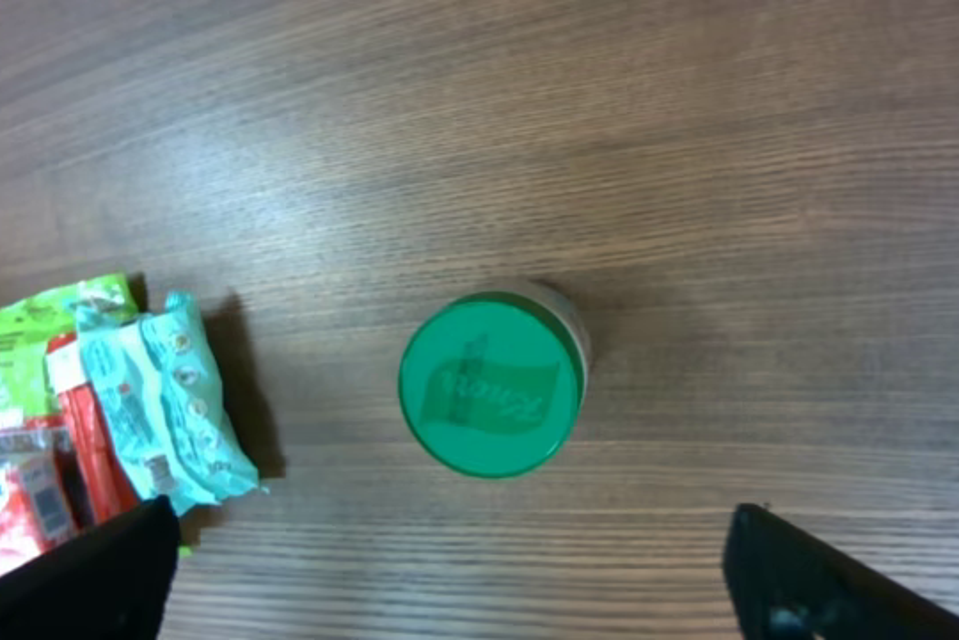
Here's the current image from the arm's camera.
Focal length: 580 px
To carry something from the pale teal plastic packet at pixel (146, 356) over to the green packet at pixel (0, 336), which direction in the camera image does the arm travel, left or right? left
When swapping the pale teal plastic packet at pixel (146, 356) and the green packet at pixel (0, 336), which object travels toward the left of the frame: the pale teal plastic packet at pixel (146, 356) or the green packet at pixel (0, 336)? the pale teal plastic packet
